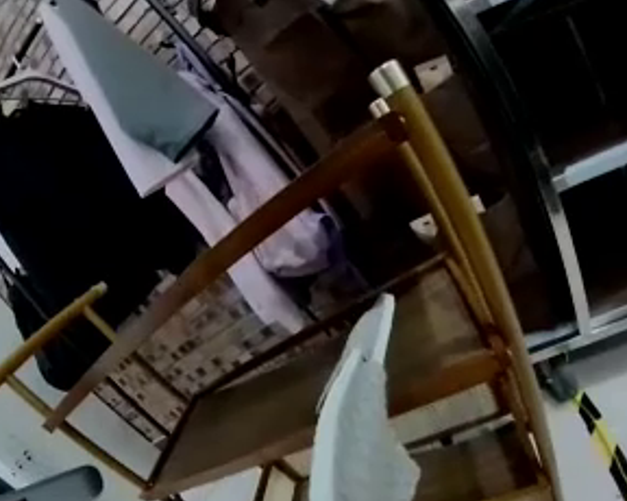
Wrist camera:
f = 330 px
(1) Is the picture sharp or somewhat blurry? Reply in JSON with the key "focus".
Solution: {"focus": "somewhat blurry"}
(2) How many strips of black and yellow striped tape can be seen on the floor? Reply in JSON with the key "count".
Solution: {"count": 1}
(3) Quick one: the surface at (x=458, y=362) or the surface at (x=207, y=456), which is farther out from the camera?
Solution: the surface at (x=207, y=456)
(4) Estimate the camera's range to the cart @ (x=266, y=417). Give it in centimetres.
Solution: about 46.1 centimeters
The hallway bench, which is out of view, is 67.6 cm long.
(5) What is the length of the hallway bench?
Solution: 67.6 cm
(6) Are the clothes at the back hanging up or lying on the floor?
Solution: Hanging up
